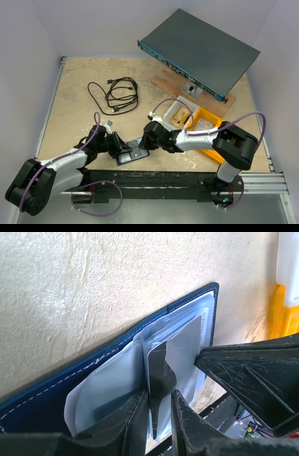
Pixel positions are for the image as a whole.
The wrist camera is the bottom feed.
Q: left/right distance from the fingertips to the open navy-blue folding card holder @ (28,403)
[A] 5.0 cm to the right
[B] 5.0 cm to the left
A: B
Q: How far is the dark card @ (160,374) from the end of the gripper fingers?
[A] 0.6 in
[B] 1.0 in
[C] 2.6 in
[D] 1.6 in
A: A
